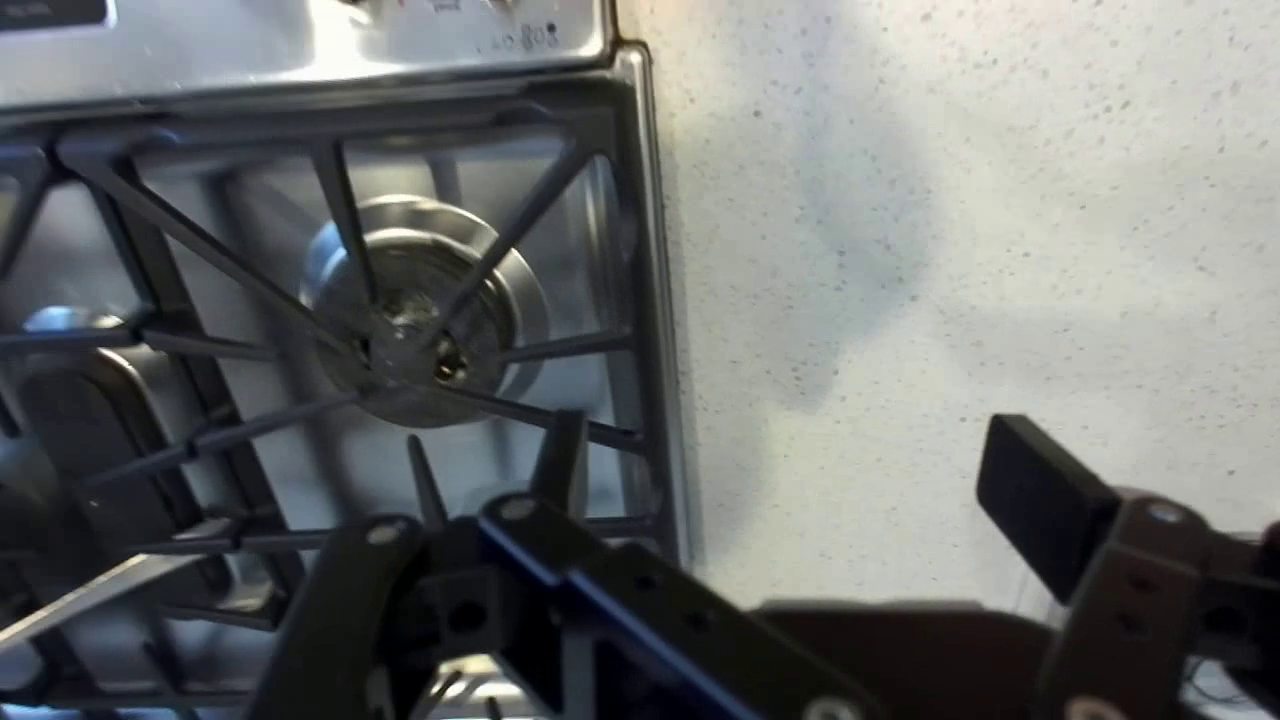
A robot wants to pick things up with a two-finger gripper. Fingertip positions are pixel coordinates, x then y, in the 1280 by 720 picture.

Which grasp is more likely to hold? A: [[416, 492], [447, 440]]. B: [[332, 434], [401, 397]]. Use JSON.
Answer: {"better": "A", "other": "misses"}

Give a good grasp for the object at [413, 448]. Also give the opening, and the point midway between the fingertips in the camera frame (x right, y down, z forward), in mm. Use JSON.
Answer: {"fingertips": [[409, 474], [445, 452]], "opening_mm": 33, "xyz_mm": [-144, 67, 486]}

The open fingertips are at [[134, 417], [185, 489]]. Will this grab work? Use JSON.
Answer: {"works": true}

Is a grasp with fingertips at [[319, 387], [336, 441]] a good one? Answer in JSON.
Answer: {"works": false, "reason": "off_balance"}

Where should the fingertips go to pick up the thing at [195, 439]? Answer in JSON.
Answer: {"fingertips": [[187, 416], [224, 457]]}

